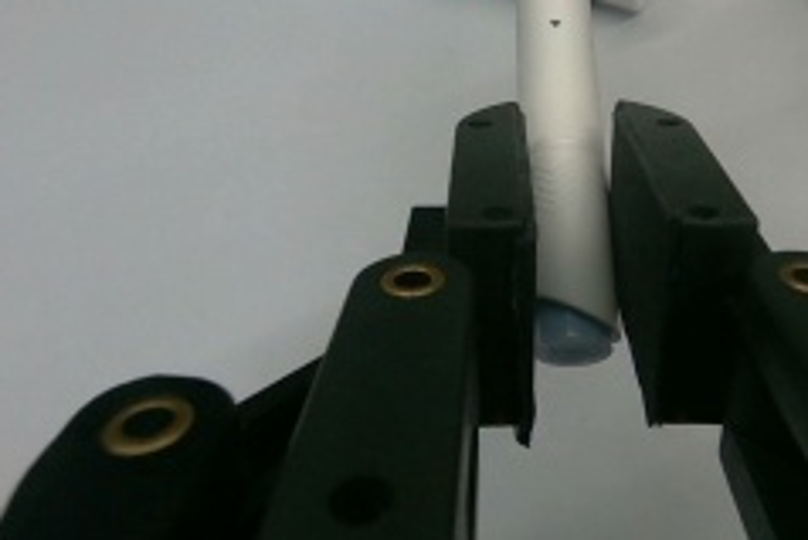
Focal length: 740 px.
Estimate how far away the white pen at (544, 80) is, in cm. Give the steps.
Real size ≈ 1.1 cm
Edges: (517, 82), (591, 77)
Size in pixels = √((591 − 517)² + (82 − 77)²) = 74 px
Distance = focal length × real size ÷ size in pixels = 740 × 1.1 ÷ 74 = 11.0 cm
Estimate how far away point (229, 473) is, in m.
0.061
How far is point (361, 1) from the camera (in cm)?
22.8
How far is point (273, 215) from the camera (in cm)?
18.2
